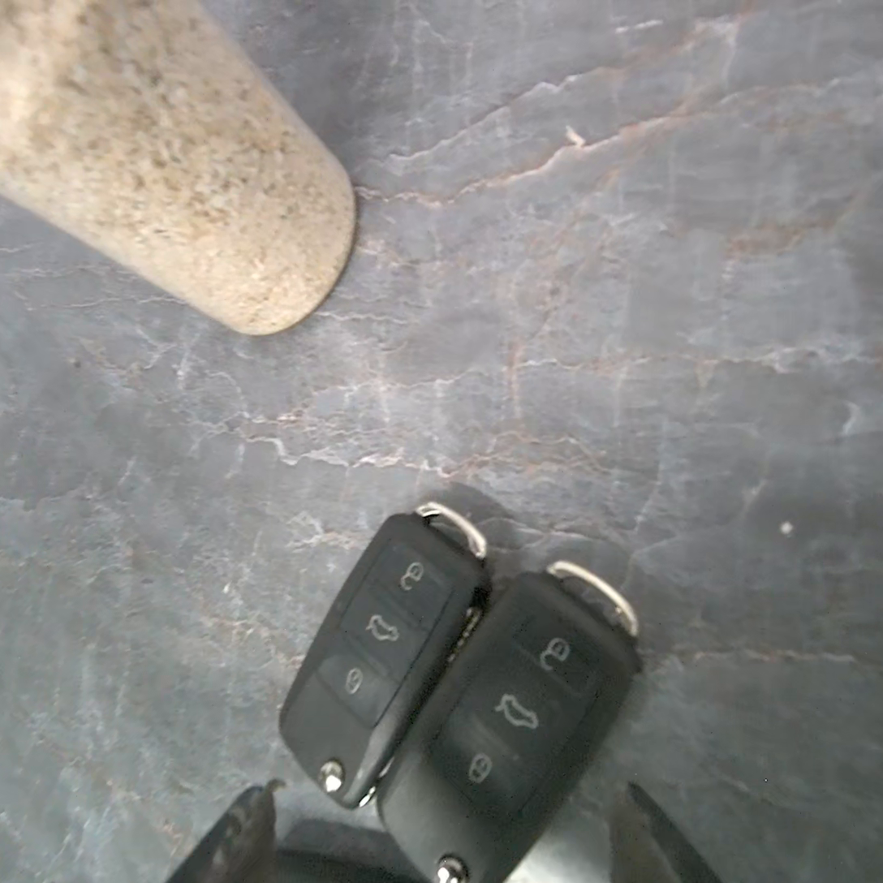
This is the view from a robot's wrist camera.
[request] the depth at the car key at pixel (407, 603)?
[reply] About 12.7 cm from the camera.
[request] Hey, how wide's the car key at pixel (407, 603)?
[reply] Maybe 3.1 cm.
